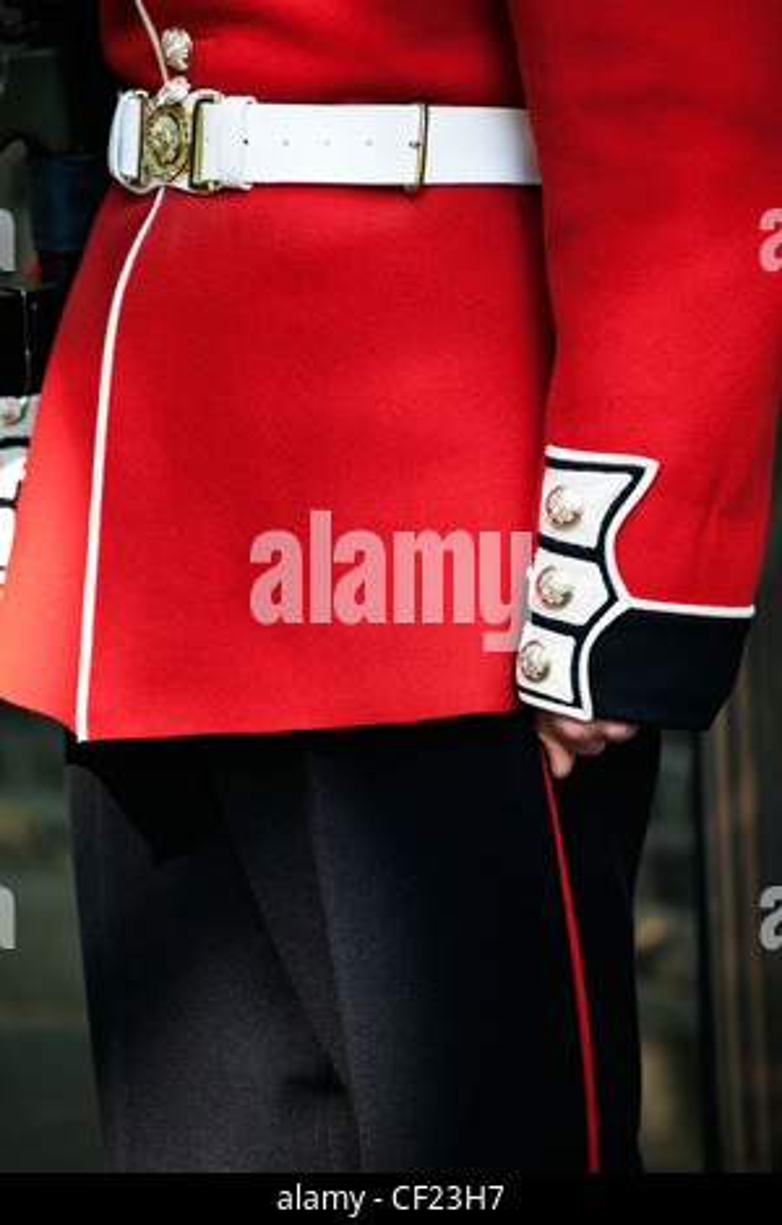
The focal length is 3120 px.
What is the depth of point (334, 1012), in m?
2.143
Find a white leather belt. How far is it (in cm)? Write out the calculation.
Position in the image: (314, 142)
Endpoints: (110, 142), (533, 147)
Size in pixels = sqrt((533 - 110)**2 + (147 - 142)**2) = 423 px
True size ~ 28.4 cm
Depth = focal length * true size / size in pixels = 3120 * 28.4 / 423 = 209.5 cm
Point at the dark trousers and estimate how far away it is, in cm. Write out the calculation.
Position in the image: (361, 947)
Endpoints: (84, 931), (632, 963)
Size in pixels = sqrt((632 - 84)**2 + (963 - 931)**2) = 549 px
True size ~ 37.3 cm
Depth = focal length * true size / size in pixels = 3120 * 37.3 / 549 = 212.0 cm
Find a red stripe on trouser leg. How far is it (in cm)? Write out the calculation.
Position in the image: (577, 978)
Endpoints: (540, 749), (598, 1171)
Size in pixels = sqrt((598 - 540)**2 + (1171 - 749)**2) = 426 px
True size ~ 28.8 cm
Depth = focal length * true size / size in pixels = 3120 * 28.8 / 426 = 210.9 cm
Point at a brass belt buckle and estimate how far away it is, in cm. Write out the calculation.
Position in the image: (173, 142)
Endpoints: (168, 102), (194, 191)
Size in pixels = sqrt((194 - 168)**2 + (191 - 102)**2) = 93 px
True size ~ 6.4 cm
Depth = focal length * true size / size in pixels = 3120 * 6.4 / 93 = 214.7 cm
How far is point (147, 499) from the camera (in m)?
2.134
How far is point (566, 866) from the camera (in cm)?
211.2
